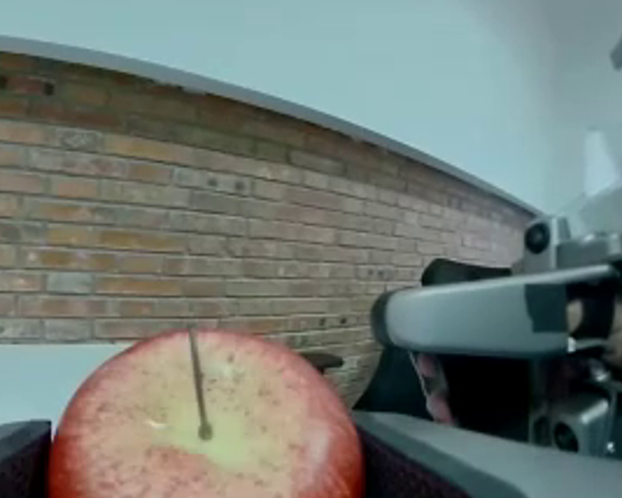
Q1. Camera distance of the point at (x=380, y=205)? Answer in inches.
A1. 53.3in

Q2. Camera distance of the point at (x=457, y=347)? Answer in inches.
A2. 5.5in

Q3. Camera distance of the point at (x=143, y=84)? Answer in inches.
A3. 29.0in

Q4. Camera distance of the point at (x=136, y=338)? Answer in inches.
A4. 31.2in

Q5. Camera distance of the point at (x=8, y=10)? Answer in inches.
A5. 16.7in

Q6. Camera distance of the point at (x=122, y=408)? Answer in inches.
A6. 3.0in

